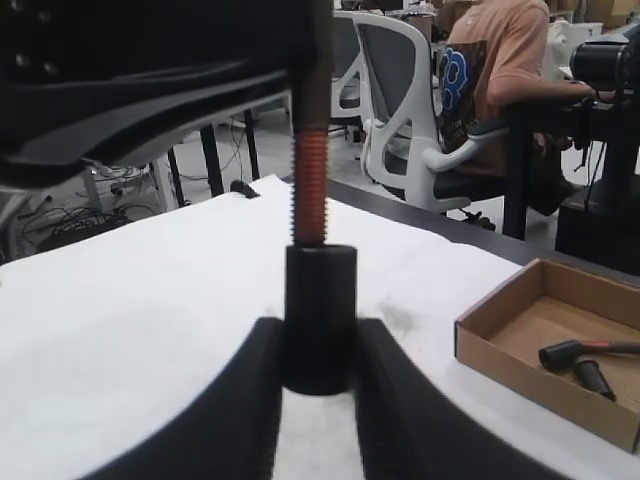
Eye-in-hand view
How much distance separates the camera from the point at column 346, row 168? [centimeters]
Approx. 322.6 centimeters
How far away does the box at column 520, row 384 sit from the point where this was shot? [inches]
Approx. 16.0 inches
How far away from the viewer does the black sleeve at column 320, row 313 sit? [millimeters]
Approx. 112 millimeters
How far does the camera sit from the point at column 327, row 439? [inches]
Approx. 15.1 inches
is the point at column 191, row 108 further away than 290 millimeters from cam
Nope
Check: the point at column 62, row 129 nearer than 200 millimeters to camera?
Yep
